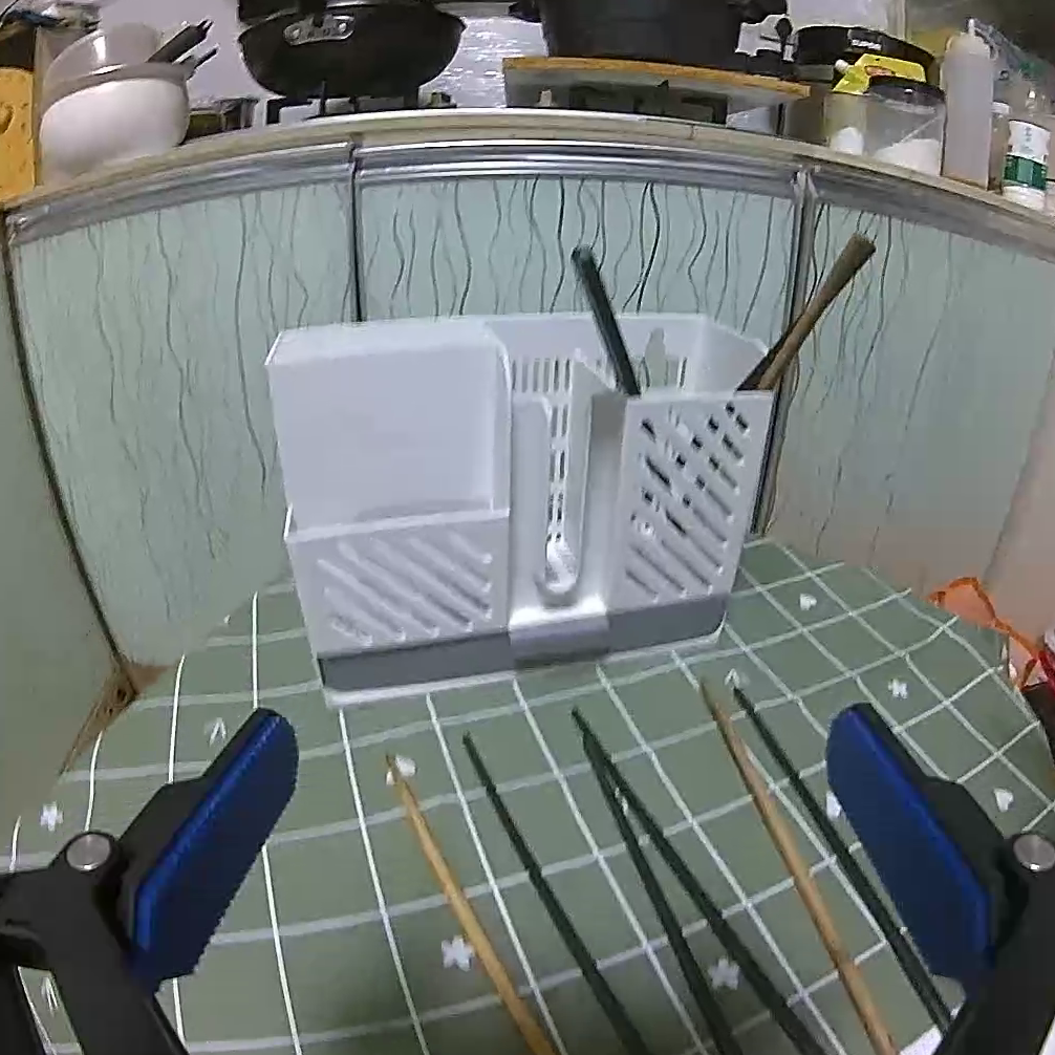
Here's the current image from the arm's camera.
range the brown wooden chopstick @ x=526, y=1026 to the black chopstick @ x=620, y=1020:
3.5 cm.
object width the white utensil holder:
24.0 cm.
sensor-to-white utensil holder distance:
30.5 cm.
